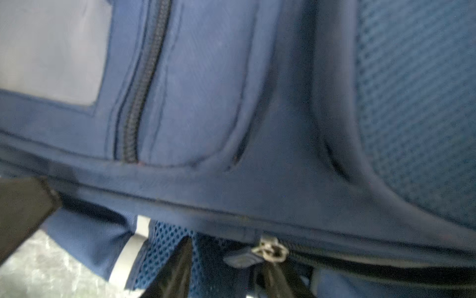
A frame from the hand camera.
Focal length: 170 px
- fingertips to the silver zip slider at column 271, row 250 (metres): 0.03
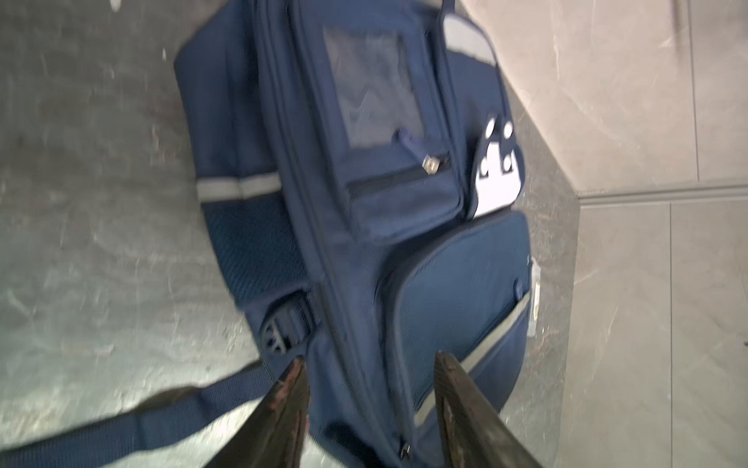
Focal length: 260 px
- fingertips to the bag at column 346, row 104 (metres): 0.15
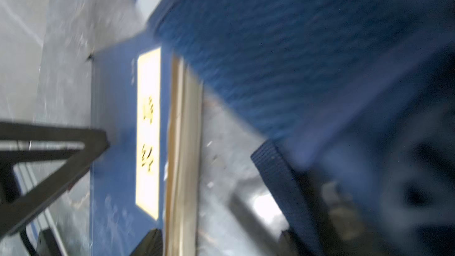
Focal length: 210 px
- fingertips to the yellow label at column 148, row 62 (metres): 0.11
